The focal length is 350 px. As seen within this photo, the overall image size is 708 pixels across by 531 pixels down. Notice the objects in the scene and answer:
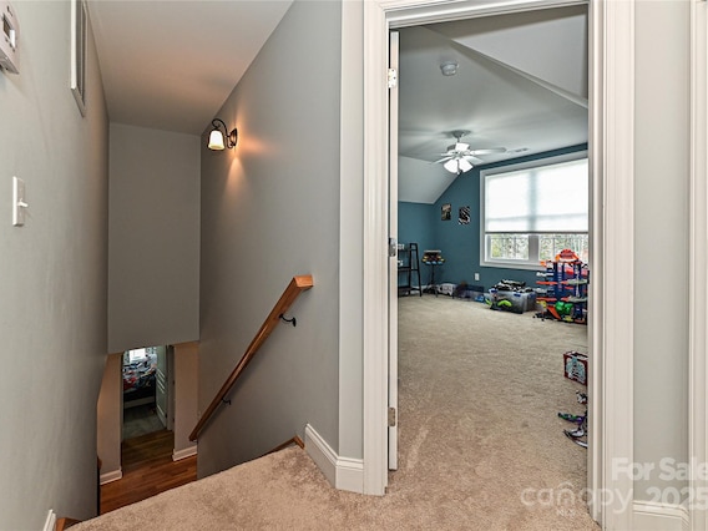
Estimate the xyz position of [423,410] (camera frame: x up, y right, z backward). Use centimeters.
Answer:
(-92, 44, -225)

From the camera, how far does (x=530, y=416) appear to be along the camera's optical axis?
85.5 inches

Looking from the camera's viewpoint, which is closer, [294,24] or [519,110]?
[294,24]

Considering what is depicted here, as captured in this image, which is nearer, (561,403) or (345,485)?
(345,485)

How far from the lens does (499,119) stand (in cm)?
429

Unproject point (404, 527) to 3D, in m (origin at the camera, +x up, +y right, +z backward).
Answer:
(-0.97, 0.18, -1.31)

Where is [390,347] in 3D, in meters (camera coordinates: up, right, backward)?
(-0.36, 0.16, -1.55)

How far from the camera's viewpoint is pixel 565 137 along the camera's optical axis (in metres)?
5.12

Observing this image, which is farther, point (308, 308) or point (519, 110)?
point (519, 110)

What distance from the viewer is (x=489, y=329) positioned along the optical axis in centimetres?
447

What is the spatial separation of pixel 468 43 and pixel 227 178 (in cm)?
236

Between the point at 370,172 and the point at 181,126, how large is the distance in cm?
367

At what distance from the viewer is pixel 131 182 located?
161 inches

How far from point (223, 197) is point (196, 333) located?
2.10 meters

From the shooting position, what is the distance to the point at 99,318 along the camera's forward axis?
9.75 feet

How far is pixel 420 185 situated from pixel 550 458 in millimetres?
6147

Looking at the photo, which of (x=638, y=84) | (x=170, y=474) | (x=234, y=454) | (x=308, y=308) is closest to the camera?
(x=638, y=84)

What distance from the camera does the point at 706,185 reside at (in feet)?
3.71

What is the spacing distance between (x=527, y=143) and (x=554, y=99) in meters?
1.73

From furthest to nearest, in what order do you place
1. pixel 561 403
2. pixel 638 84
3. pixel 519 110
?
pixel 519 110
pixel 561 403
pixel 638 84

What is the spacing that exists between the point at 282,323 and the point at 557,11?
85.5 inches

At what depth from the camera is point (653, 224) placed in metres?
1.24

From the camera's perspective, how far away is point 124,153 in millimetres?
4033
